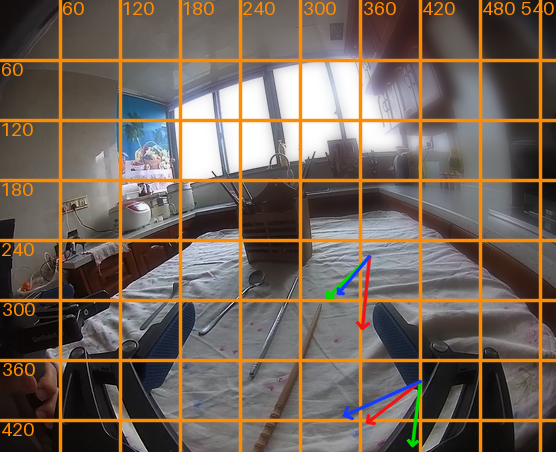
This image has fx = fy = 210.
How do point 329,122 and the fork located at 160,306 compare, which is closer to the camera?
The fork located at 160,306.
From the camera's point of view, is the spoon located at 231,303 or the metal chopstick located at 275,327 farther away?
The spoon.
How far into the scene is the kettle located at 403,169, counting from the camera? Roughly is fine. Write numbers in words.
Fifty-one inches.
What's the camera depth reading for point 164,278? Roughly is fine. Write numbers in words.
Nineteen inches.
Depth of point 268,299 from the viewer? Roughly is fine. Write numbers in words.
Thirteen inches.
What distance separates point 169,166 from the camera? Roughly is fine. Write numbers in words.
Ninety inches.
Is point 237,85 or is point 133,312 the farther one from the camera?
Point 237,85.
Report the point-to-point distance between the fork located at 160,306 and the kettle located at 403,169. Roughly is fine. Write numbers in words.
Sixty-two inches.
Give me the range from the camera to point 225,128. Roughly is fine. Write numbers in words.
Eighty-six inches.
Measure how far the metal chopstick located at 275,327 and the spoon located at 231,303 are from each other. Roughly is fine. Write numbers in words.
Four inches.
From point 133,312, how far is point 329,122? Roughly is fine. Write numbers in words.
Eighty-eight inches.
